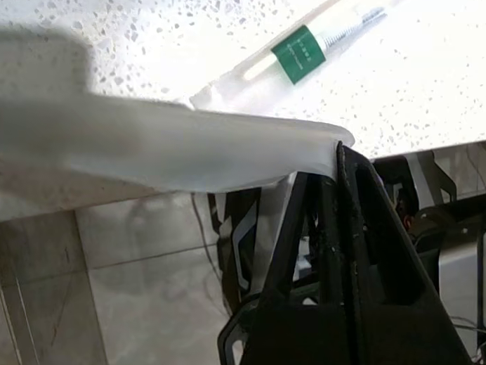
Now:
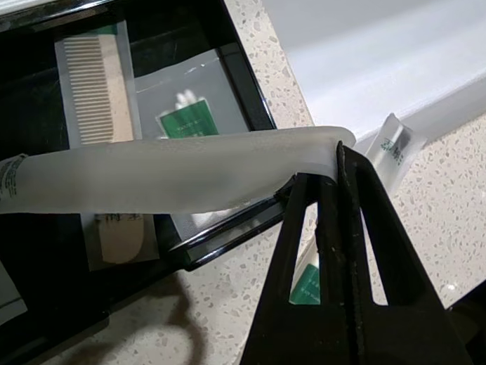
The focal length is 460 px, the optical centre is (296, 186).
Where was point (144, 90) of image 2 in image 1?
out of view
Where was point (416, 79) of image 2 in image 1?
out of view
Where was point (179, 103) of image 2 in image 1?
out of view
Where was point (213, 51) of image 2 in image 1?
out of view
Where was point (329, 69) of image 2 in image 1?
out of view
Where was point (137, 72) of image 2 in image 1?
out of view
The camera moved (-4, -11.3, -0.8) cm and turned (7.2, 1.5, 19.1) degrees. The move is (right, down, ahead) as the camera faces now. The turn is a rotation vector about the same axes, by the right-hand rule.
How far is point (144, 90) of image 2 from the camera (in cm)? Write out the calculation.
Same point in image 1: out of view, so can't triangulate
Depth by eye ≈ 26.7 cm
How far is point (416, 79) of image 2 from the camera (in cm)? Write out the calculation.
Same point in image 1: out of view, so can't triangulate
Depth by eye ≈ 54.7 cm
